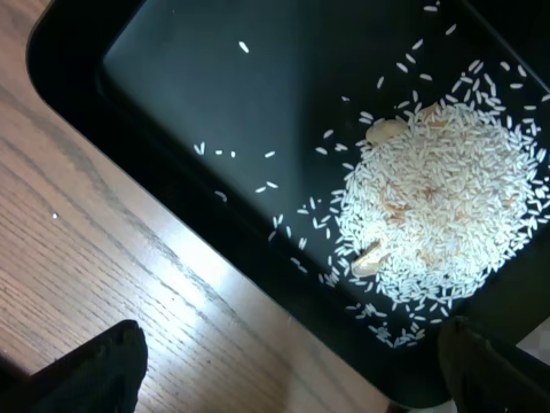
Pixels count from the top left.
**What's the z-distance of the spot at pixel (147, 186) from the camera? Report lengths in inches. A rough figure will do.**
Somewhere near 7 inches.

**Depth reading at the spot at pixel (521, 386)? Report lengths in inches. A rough figure will do.**
2 inches.

**Need depth of the spot at pixel (140, 121) from the camera. Report lengths in inches. A rough figure will do.**
About 8 inches.

**What distance separates the spot at pixel (170, 43) from the spot at pixel (140, 121)? Report lengths in inches. A rough figure will do.**
Just about 2 inches.

**Camera distance of the spot at pixel (415, 312)? Report lengths in inches. A rough figure will do.**
I'd say 9 inches.

**How far does the camera sit from the spot at pixel (128, 187)? Report lengths in inches. A rough figure will do.**
It's 9 inches away.

**Give the depth of the spot at pixel (170, 43) relative to the camera. Report lengths in inches. A rough figure will do.**
The depth is 8 inches.

